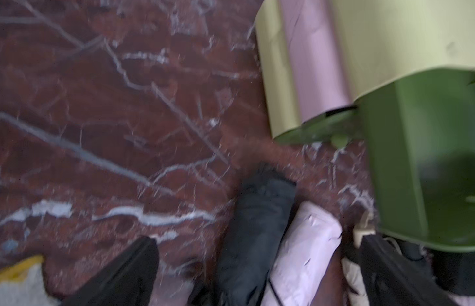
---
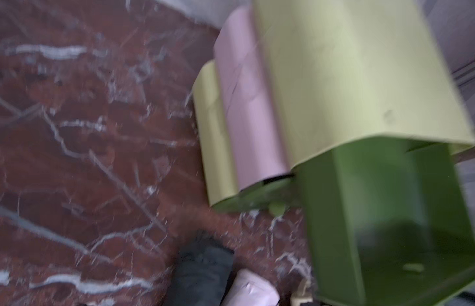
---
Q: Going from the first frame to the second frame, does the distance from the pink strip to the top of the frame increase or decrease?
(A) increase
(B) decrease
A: (A) increase
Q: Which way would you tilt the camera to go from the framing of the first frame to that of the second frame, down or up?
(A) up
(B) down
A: (A) up
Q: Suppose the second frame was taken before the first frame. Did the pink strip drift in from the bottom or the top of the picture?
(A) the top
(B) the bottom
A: (B) the bottom
